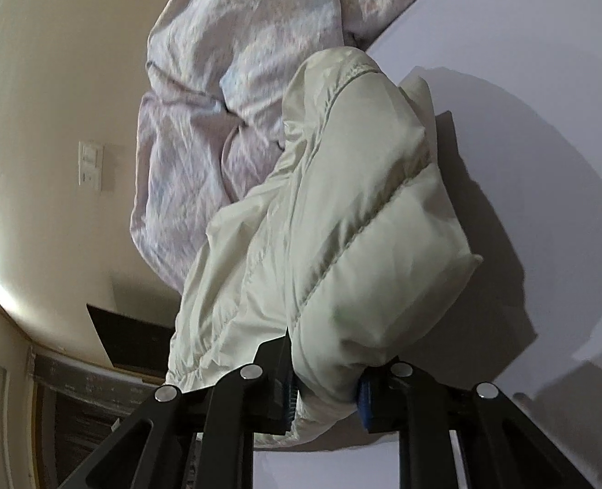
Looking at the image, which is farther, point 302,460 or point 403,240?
point 302,460

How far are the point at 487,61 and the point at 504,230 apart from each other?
12.9 cm

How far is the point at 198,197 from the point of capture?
0.53m

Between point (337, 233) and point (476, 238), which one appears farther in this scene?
point (476, 238)

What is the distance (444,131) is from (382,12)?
0.23 meters

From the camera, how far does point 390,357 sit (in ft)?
0.25

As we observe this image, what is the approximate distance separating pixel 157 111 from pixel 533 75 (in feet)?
1.91

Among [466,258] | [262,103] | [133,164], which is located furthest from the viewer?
[133,164]

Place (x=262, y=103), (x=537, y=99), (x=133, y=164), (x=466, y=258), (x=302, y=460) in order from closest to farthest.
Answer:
(x=466, y=258) → (x=537, y=99) → (x=302, y=460) → (x=262, y=103) → (x=133, y=164)

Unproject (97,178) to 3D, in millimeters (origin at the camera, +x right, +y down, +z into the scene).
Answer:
(-614, -195, 670)

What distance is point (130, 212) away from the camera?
30.85 inches

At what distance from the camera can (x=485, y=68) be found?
0.453ft

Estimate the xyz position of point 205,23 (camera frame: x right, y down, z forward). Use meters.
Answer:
(-0.148, -0.323, 0.304)

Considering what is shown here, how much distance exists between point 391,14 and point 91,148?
76.6 centimetres

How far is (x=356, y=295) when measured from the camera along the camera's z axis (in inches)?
2.89

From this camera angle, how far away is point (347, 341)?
0.242 feet

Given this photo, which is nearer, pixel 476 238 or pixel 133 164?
pixel 476 238

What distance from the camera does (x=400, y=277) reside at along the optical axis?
70 mm

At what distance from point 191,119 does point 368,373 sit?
0.50 meters

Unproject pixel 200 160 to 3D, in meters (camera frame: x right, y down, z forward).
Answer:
(-0.191, -0.157, 0.491)

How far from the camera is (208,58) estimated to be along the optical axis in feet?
1.20

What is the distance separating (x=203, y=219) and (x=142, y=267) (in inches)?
26.12

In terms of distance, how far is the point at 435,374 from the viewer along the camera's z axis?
126mm
